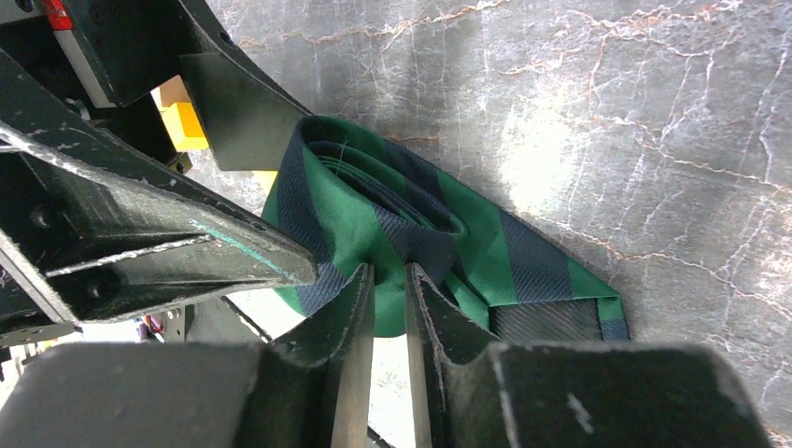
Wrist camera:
Q1. If you cropped rows off the bottom of the photo one at a time, which of the dark green-and-navy plaid fabric necktie or the yellow block at pixel 179,119 would disappear first?
a) the yellow block b) the dark green-and-navy plaid fabric necktie
A1. b

Q2. Suppose a radar at the camera lens pinged once. Would the echo off the dark green-and-navy plaid fabric necktie arrive after the echo off the yellow block at pixel 179,119?
a) yes b) no
A2. b

Q3. If crop_x is updated from the dark green-and-navy plaid fabric necktie's center x to the yellow block at pixel 179,119's center x, does the crop move toward the left or right?
a) right b) left
A3. b

Q4. If the yellow block at pixel 179,119 and the dark green-and-navy plaid fabric necktie swapped places, which way would the dark green-and-navy plaid fabric necktie have to move across the image, left or right?
a) right b) left
A4. b

Q5. If the image is read out row by row starting from the top, is the dark green-and-navy plaid fabric necktie reached after the yellow block at pixel 179,119?
a) no b) yes
A5. b

